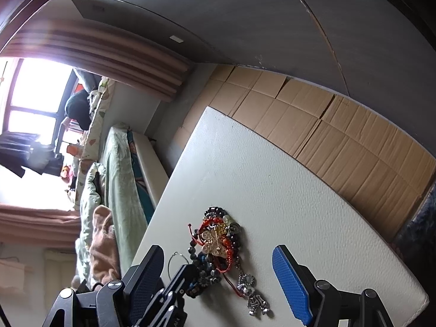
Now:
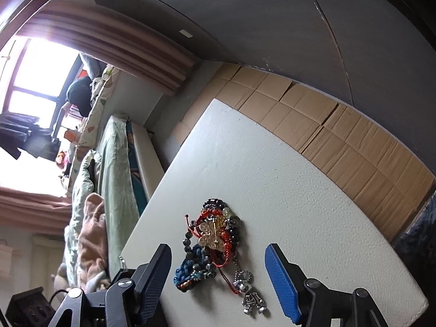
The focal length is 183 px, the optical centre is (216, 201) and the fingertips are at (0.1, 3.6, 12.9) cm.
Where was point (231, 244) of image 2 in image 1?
[233, 250]
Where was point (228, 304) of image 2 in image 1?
[234, 307]
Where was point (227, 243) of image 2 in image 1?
[229, 249]
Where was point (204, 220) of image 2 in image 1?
[207, 228]
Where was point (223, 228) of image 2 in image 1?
[224, 235]
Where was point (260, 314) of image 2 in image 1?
[264, 315]
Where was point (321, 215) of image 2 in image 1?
[315, 219]
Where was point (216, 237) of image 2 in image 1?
[218, 244]
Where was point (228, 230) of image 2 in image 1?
[229, 237]
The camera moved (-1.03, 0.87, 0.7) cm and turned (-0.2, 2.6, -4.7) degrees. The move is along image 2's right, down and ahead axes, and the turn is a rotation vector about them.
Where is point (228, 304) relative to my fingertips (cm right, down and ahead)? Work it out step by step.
Match in image 1: (234, 307)
Lens distortion: large, but it has little effect on this depth
Corrected for the turn = (234, 307) rotated by (0.2, -2.6, 4.7) degrees = (217, 307)
Parallax in x = 217 - 228 = -11 px
Pixels from centre = 217 - 216 = 1 px
Depth = (focal length * move right - pixels from centre * move ahead) / parallax = (183 * (-1.03) - 1 * 0.7) / (-11) = (-188.49 - 0.7) / (-11) = -189.19 / (-11) = 17.2 cm
Right of the camera ≈ 1.3 cm
Down from the camera ≈ 10.9 cm
Offset = (right, down, depth) - fingertips = (1.3, 10.9, 17.2) - (0.1, 3.6, 12.9) = (1.2, 7.3, 4.3) cm
Is that point where the fingertips would close? no
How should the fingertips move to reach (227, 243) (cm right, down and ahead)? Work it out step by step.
Match in image 1: (229, 249)
Lens distortion: small
Corrected for the turn = (229, 249) rotated by (0.2, -2.6, 4.7) degrees = (217, 249)
Parallax in x = 217 - 227 = -10 px
Pixels from centre = 217 - 216 = 1 px
Depth = (focal length * move right - pixels from centre * move ahead) / parallax = (183 * (-1.03) - 1 * 0.7) / (-10) = (-188.49 - 0.7) / (-10) = -189.19 / (-10) = 18.9 cm
Right of the camera = (x - centre x) * depth / focal length = (227 - 216) * 18.9 / 183 = 1.1 cm
Down from the camera = (y - centre y) * depth / focal length = (243 - 201) * 18.9 / 183 = 4.3 cm
Offset = (right, down, depth) - fingertips = (1.1, 4.3, 18.9) - (0.1, 3.6, 12.9) = (1.0, 0.7, 6.0) cm
Is that point where the fingertips would close? no
